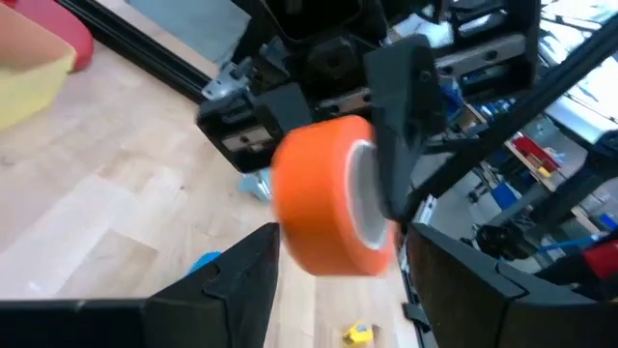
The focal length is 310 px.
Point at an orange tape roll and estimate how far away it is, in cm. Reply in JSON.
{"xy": [338, 228], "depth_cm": 10.0}
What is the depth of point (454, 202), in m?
4.077
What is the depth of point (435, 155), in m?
0.585
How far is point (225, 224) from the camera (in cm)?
37.5
